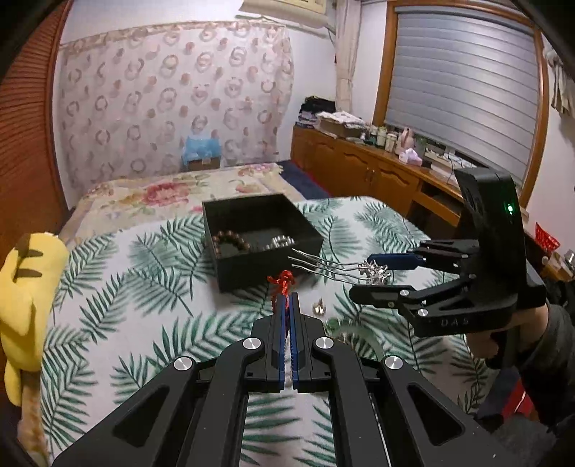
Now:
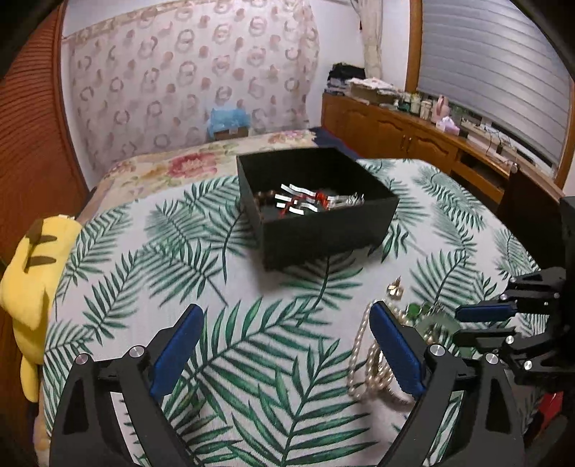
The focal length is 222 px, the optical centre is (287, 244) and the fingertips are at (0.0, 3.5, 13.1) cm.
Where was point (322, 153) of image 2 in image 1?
[272, 200]
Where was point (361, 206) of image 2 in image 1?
[291, 246]
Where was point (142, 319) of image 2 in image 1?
[129, 325]
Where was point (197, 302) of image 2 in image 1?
[170, 313]
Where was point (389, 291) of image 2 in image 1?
[314, 308]
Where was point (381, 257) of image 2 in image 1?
[312, 283]
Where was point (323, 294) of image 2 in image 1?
[262, 310]
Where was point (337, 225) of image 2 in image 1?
[274, 261]
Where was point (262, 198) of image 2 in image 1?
[223, 236]
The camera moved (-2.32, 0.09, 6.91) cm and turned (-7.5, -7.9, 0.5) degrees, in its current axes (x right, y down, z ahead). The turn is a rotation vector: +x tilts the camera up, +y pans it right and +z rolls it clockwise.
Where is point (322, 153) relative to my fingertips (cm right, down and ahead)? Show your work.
Same point in image 1: (272, 200)
Lens distortion: too large to triangulate
Estimated depth ~ 25.8 cm
Right of the camera ~ 4.4 cm
Down from the camera ~ -11.4 cm
Offset = (right, down, depth) - fingertips = (4.4, -11.4, 25.8) - (0.0, 3.5, 13.1) = (4.4, -14.9, 12.7) cm
Between the fingers? no
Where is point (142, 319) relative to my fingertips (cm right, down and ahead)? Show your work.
Same point in image 1: (129, 325)
Lens distortion: too large to triangulate
Estimated depth ~ 14.7 cm
Right of the camera ~ -11.9 cm
Down from the camera ~ 6.2 cm
Offset = (right, down, depth) - fingertips = (-11.9, 6.2, 14.7) - (0.0, 3.5, 13.1) = (-11.9, 2.7, 1.6) cm
Between the fingers? no
